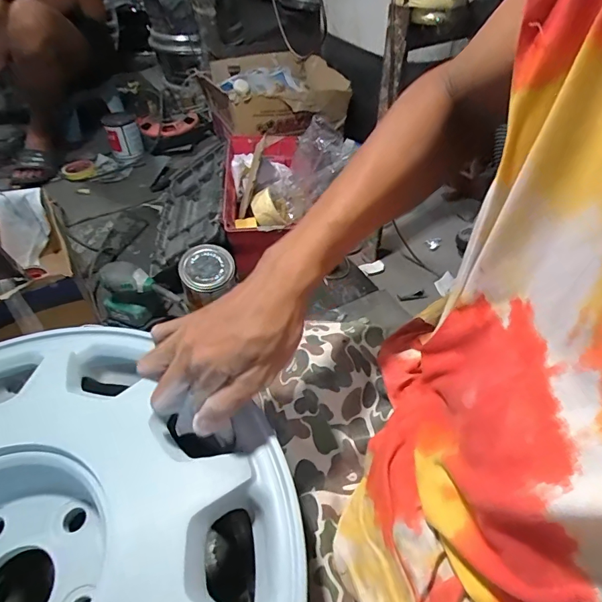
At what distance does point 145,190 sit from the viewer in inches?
49.83

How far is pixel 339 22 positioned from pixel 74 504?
4.581ft

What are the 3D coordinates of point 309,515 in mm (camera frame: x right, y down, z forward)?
(7, 189, 372)

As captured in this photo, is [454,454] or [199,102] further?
[199,102]

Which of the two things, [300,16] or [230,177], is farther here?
[300,16]

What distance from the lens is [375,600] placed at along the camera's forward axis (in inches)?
12.22

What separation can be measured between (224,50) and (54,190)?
0.833 m

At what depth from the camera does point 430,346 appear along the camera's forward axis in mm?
381

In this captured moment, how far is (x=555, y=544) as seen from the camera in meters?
0.231

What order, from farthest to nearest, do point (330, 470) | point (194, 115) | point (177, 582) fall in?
point (194, 115)
point (330, 470)
point (177, 582)

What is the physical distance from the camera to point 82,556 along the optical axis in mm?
322

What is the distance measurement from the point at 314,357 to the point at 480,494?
225 mm

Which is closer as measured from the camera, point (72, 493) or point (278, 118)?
point (72, 493)

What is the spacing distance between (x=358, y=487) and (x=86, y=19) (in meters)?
1.561

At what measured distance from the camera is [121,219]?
113.5 centimetres

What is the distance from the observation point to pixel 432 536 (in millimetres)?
310

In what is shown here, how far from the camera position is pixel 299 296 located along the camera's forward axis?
32.1cm

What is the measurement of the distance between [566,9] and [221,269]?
2.147 ft

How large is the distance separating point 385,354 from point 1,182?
4.782 feet

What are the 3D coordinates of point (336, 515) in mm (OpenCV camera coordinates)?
(32, 190, 376)

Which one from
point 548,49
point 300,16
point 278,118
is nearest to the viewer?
point 548,49

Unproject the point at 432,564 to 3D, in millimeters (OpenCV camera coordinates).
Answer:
(93, 188, 303)

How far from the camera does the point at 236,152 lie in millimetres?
1135
